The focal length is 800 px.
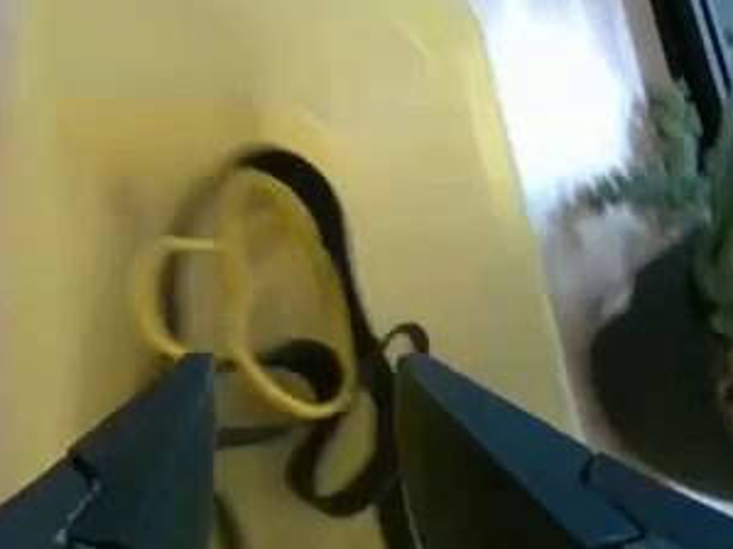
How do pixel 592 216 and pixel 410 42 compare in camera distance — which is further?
pixel 592 216

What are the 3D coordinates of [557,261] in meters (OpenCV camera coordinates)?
(0.071, -0.005, 0.319)

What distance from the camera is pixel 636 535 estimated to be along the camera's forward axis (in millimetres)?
66

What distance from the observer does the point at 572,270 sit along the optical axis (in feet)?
1.06

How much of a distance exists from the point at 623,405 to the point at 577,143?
0.381 feet

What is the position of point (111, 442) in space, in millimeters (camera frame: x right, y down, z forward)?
(-24, 16, 73)

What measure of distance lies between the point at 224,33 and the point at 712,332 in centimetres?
17.0

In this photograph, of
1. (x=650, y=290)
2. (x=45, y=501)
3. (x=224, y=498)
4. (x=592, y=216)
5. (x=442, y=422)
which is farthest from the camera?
(x=592, y=216)

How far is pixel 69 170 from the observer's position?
21.3 centimetres

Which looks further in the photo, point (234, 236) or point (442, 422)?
point (234, 236)

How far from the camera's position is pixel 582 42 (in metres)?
0.37

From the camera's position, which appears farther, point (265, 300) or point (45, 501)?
point (265, 300)

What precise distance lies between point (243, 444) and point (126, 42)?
0.373 feet

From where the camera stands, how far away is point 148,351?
0.689 feet

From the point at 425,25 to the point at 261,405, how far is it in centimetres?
11.6

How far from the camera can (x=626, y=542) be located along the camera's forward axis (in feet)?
0.21

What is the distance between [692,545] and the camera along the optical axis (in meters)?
0.07

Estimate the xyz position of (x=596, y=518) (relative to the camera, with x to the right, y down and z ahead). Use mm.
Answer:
(18, 20, 69)

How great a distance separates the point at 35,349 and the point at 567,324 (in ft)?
0.65

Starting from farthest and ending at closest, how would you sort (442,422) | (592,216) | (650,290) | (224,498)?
(592,216) > (650,290) > (224,498) > (442,422)

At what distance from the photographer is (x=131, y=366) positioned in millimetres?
206

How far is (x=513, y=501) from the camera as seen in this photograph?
77mm

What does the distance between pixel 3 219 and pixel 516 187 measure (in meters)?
0.14
